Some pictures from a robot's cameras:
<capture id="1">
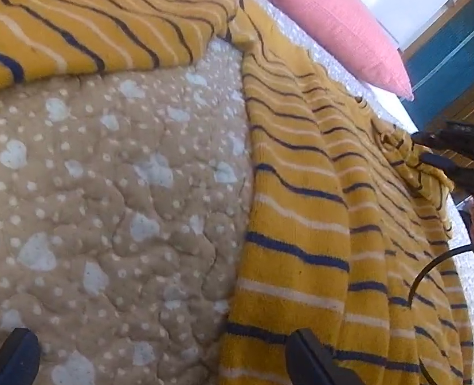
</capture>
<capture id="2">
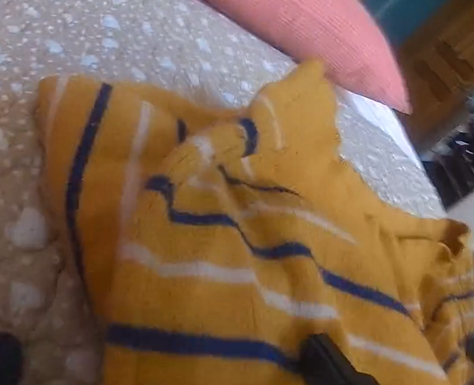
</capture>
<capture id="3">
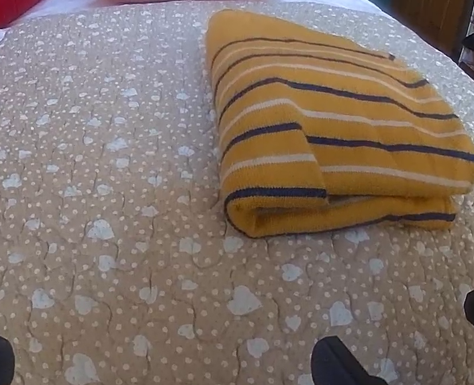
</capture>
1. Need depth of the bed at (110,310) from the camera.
0.177 metres.
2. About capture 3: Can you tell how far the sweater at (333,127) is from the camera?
That's 0.233 metres.
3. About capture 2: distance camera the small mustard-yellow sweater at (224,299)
I'd say 0.104 metres.
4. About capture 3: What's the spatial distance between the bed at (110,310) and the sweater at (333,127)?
They're about 0.184 metres apart.
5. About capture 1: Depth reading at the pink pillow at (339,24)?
Estimated at 0.680 metres.
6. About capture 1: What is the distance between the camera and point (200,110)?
Point (200,110) sits about 0.195 metres away.
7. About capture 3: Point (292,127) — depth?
Looks like 0.217 metres.
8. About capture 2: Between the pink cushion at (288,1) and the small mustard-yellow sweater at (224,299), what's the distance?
I'd say 0.423 metres.
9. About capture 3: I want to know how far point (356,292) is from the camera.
Roughly 0.202 metres from the viewpoint.
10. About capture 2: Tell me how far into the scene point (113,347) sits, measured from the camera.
Point (113,347) sits about 0.087 metres away.
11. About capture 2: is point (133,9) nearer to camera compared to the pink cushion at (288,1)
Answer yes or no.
Yes
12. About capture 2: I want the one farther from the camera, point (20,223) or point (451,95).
The more distant is point (451,95).
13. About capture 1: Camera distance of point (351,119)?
Around 0.449 metres.
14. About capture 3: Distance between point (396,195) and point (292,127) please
Estimated: 0.086 metres.
